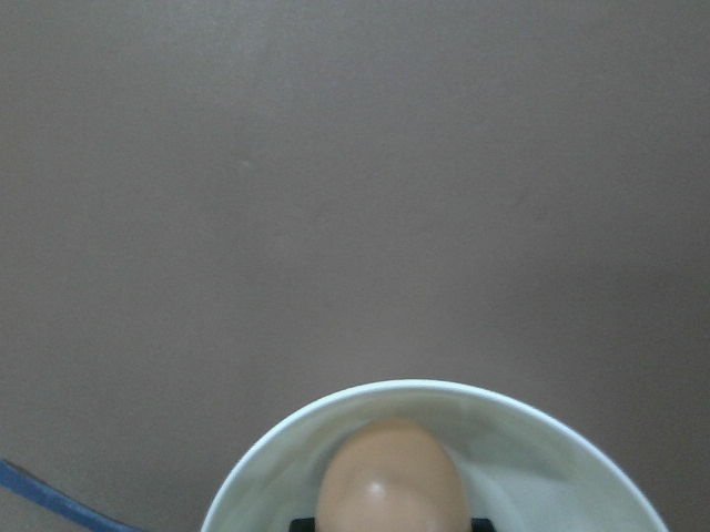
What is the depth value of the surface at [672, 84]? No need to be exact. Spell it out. Sixteen centimetres
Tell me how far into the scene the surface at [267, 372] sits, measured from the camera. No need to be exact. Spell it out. Eighteen centimetres
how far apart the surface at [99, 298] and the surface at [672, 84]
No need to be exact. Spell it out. Twenty-one centimetres
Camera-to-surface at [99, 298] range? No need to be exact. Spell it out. Nineteen centimetres
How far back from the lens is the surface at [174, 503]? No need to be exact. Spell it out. Nineteen centimetres
